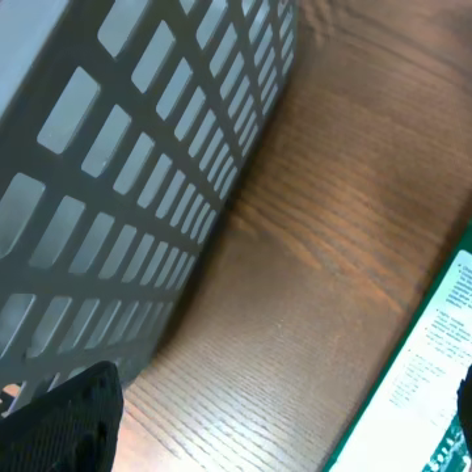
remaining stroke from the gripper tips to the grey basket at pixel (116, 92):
3.7 in
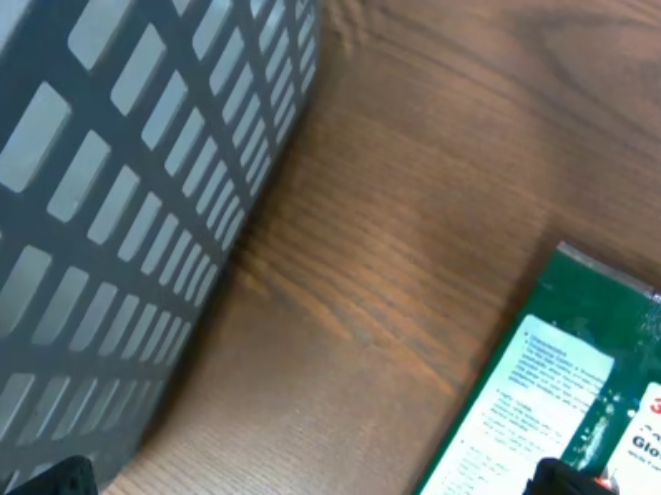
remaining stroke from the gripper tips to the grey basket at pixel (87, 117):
3.6 in
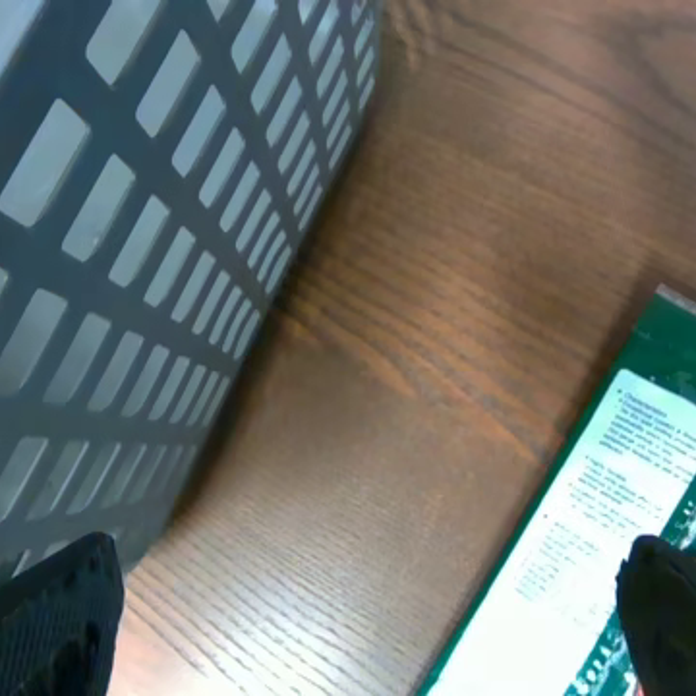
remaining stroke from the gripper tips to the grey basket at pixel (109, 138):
3.5 in
